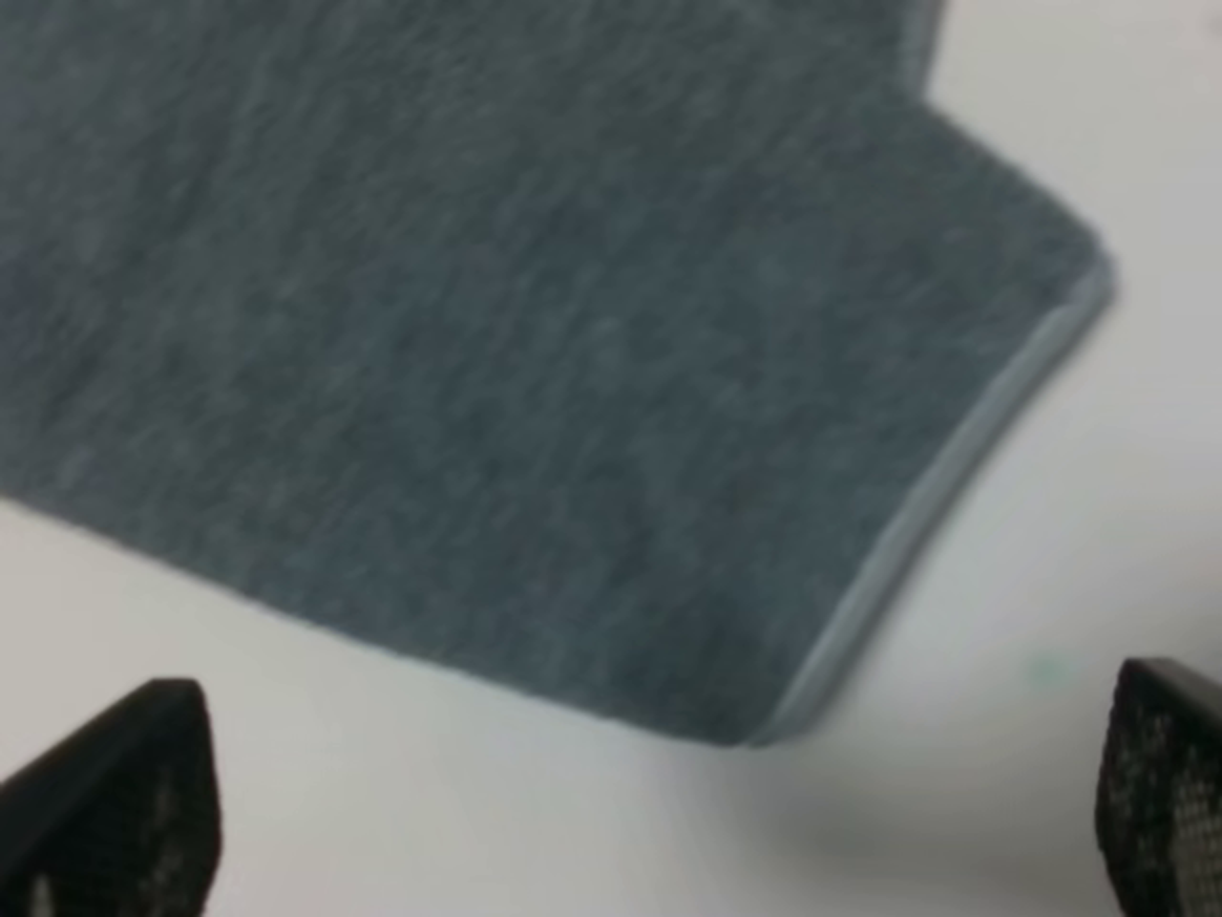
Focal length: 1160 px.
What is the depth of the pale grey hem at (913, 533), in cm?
25.5
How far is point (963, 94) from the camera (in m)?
0.251
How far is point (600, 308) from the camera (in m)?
0.255
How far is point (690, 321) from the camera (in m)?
0.255
